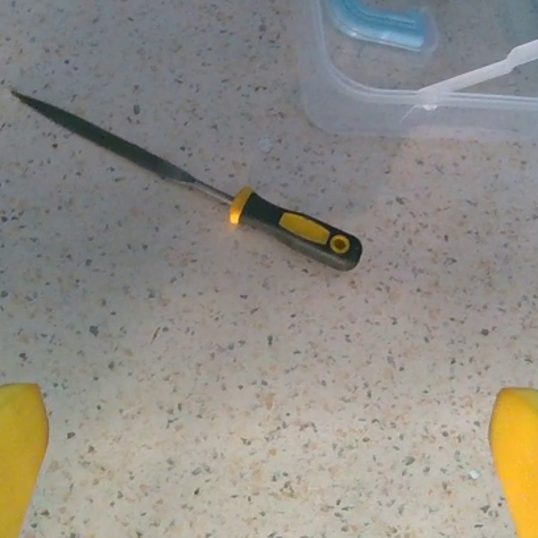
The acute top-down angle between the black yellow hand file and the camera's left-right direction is 24°.
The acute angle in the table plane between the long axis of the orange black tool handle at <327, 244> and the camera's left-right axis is 24°.
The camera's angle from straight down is 20°.
